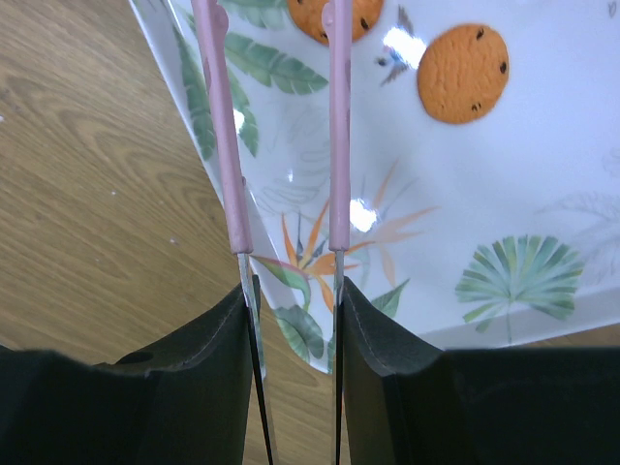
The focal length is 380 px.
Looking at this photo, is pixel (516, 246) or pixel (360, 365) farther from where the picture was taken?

pixel (516, 246)

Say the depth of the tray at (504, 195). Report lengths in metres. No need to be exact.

roughly 0.20 m

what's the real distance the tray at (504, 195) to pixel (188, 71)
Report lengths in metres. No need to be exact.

roughly 0.17 m

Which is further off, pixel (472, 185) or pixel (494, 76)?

pixel (472, 185)

